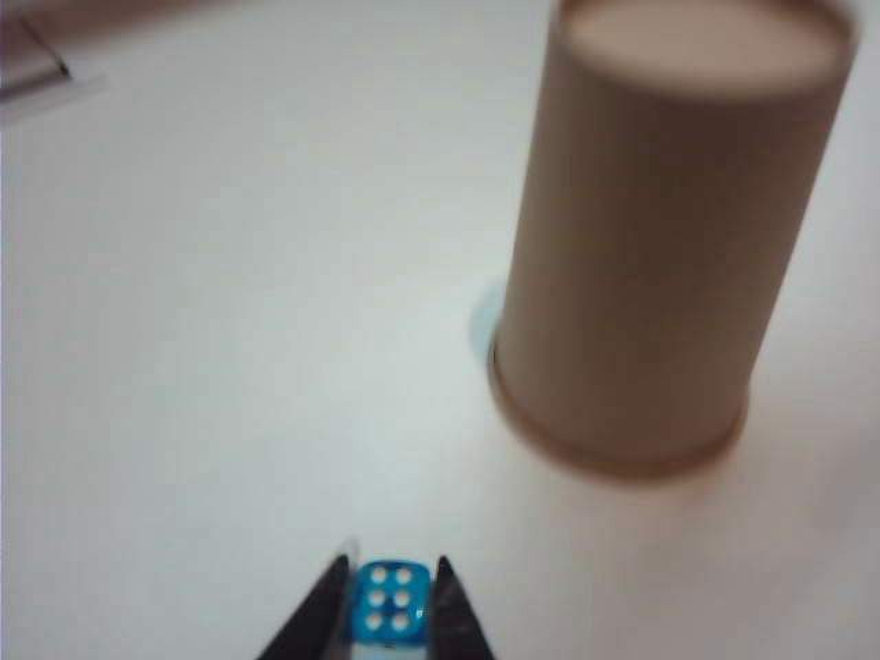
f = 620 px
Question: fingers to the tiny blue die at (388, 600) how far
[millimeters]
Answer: 3mm

